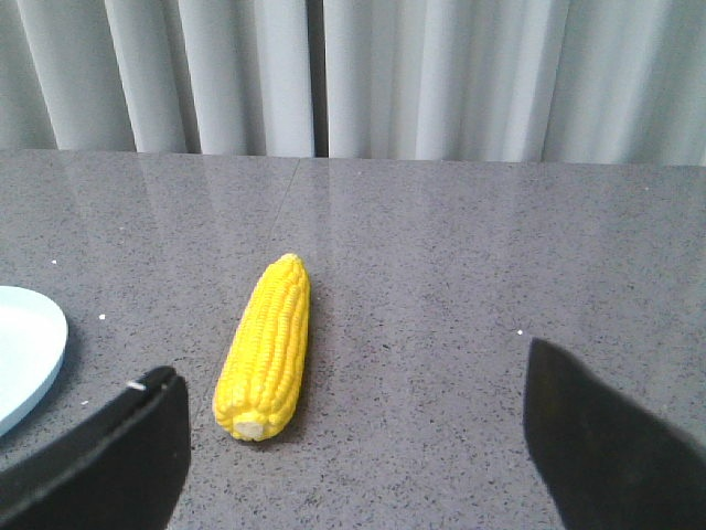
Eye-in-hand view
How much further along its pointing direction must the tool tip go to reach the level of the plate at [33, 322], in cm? 28.0 cm
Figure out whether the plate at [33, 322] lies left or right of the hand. Left
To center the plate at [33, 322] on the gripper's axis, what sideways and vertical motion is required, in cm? Left by 25.0 cm, down by 13.0 cm
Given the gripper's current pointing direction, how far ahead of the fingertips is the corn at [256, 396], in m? 0.173 m
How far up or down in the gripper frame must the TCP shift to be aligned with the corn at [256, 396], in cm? Down by 12.2 cm
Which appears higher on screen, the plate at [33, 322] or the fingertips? The plate at [33, 322]
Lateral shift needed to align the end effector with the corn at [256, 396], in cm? Left by 5.9 cm
